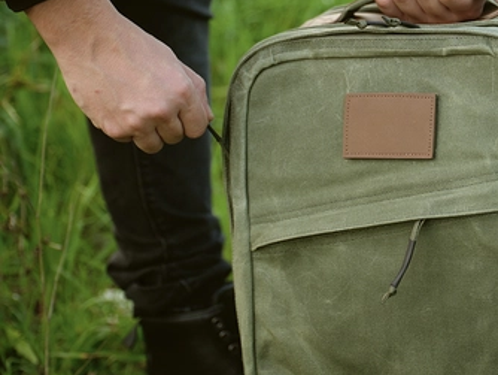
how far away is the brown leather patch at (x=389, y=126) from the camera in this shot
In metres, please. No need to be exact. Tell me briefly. Close to 1.4 m.
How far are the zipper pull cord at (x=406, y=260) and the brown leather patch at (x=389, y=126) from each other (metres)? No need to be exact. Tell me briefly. roughly 0.1 m
